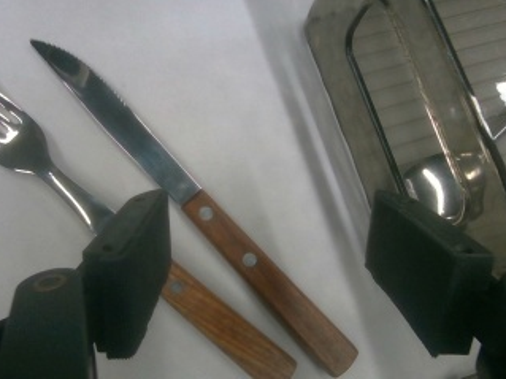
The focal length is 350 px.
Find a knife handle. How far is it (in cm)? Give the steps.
Location: (322, 341)
Endpoints: (258, 293), (281, 271)
Span in pixels = √((281 − 258)² + (293 − 271)²) = 32 px
True span ≈ 1.3 cm
Distance from the camera = focal length × true span / span in pixels = 350 × 1.3 / 32 = 14.2 cm
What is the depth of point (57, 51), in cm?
16.3
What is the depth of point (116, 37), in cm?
16.8
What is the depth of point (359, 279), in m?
0.161
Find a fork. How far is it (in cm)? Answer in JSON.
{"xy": [5, 133], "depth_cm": 15.3}
